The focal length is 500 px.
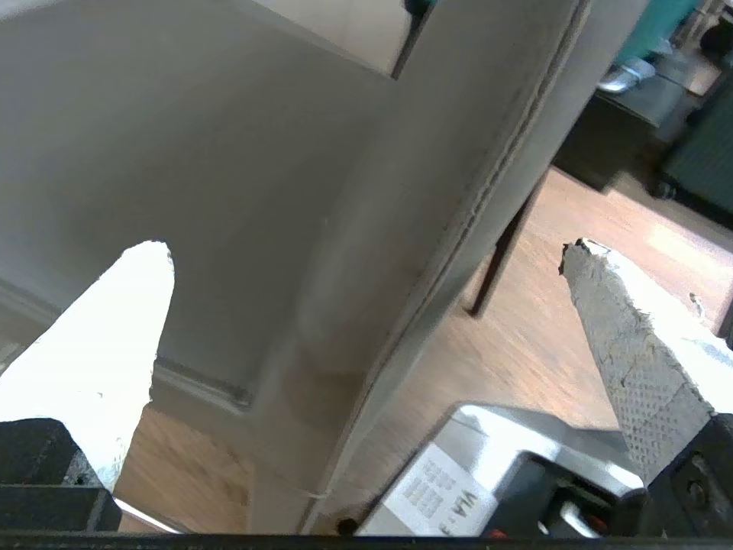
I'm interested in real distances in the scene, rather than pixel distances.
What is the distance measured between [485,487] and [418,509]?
95mm

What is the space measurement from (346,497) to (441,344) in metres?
0.395

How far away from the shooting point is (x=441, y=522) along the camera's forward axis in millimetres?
563

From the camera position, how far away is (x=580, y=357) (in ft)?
3.728

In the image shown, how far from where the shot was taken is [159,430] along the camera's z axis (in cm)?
76.7

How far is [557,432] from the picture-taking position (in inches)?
27.08

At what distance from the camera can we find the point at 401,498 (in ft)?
1.870

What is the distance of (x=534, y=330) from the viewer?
1161 mm

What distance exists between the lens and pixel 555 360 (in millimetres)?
1114

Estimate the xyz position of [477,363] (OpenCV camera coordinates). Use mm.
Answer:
(232, 185, 1054)

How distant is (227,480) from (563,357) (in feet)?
2.507

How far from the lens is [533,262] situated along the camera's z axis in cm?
132.8

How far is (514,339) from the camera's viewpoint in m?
1.127

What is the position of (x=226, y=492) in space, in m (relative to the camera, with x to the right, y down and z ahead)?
(-0.213, 0.332, 0.734)

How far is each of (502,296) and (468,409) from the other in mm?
578

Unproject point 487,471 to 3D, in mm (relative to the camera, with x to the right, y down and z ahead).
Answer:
(149, 243, 621)
